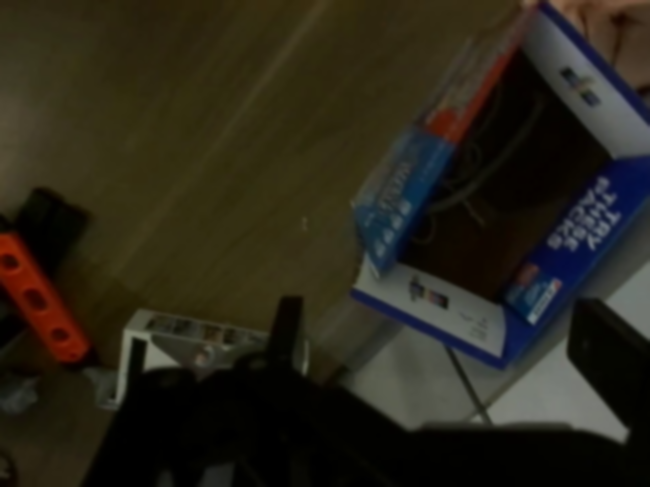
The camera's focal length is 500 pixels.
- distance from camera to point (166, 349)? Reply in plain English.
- Around 62.6 cm.
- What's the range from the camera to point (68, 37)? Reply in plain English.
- Looks like 56.6 cm.
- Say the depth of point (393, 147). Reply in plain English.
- Point (393, 147) sits about 58.8 cm away.
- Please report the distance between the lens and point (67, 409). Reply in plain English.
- It's about 71.8 cm away.
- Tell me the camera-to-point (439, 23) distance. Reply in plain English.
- Approximately 56.8 cm.
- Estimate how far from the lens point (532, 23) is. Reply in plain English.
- Around 38.2 cm.
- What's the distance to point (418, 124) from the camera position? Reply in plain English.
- Approximately 51.8 cm.
